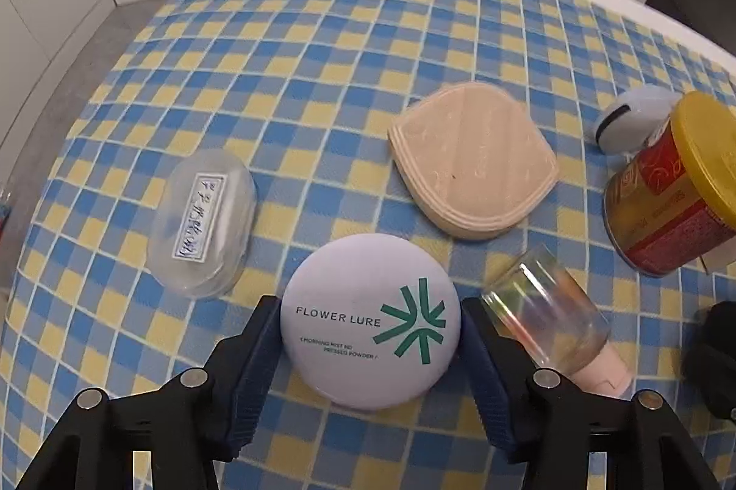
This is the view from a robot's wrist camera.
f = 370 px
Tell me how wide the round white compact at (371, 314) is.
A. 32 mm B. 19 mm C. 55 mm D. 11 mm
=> C
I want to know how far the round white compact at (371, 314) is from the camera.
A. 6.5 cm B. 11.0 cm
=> B
